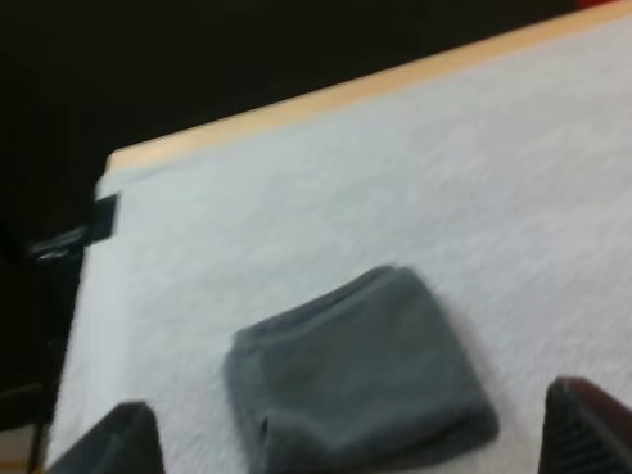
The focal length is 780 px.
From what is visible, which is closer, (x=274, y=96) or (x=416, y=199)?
(x=416, y=199)

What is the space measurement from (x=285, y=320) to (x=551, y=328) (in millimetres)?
184

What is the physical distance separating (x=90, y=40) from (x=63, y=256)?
384mm

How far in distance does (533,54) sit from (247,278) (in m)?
0.373

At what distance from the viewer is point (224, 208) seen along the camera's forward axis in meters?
0.723

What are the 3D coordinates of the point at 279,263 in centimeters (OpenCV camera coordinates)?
(-3.0, 2.2, 64.1)

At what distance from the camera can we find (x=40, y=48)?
3.315 feet

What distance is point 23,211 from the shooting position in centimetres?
115.2

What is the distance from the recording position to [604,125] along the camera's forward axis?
2.187 ft

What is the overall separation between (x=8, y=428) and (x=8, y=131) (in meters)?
0.661

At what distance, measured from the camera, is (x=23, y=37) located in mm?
998

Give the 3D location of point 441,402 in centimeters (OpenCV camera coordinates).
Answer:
(7.4, 9.9, 46.4)

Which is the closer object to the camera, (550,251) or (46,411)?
(550,251)

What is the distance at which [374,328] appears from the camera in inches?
20.92

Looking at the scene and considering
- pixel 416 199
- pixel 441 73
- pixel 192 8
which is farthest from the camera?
pixel 192 8

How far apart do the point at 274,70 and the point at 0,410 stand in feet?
2.732

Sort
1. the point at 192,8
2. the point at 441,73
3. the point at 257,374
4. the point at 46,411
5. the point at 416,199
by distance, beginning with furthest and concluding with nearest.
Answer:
the point at 46,411
the point at 192,8
the point at 441,73
the point at 416,199
the point at 257,374

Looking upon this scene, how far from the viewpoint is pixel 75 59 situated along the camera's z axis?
1026 mm

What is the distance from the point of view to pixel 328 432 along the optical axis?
1.549ft

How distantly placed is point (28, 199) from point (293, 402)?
0.776 m

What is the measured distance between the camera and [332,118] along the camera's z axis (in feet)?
2.603

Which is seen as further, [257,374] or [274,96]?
[274,96]

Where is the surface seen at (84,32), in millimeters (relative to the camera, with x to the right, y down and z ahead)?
(-295, -260, 1007)
